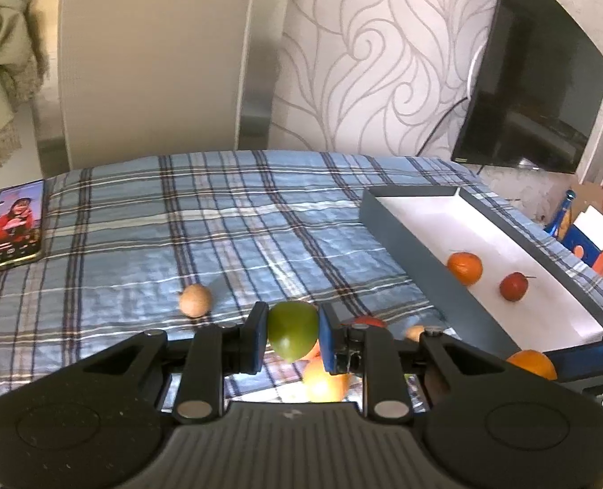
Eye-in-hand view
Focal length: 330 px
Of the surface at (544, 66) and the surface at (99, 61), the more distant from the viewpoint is the surface at (544, 66).
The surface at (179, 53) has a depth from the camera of 402 millimetres.
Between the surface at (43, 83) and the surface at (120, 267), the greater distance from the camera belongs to the surface at (43, 83).
